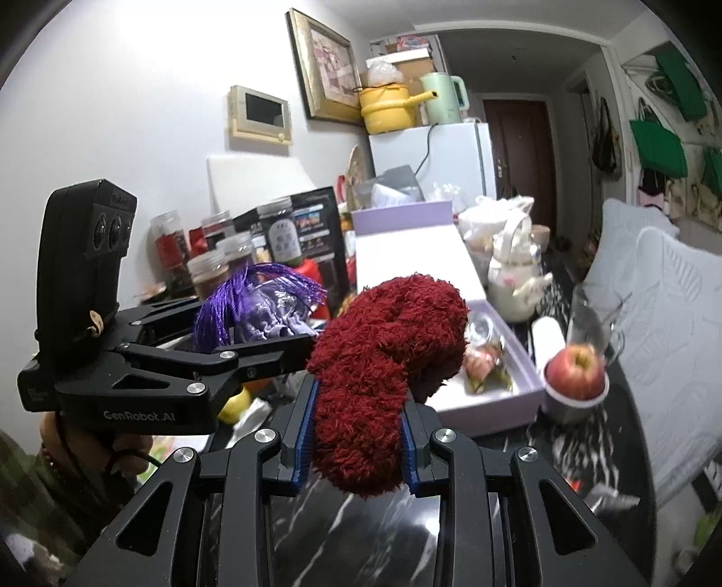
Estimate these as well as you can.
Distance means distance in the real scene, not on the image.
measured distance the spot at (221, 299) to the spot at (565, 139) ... 152.2 in
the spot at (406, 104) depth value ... 34.5 in
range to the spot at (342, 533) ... 8.1 in
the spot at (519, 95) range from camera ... 92.2 in
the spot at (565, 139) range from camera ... 84.8 in
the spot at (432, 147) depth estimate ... 37.4 in
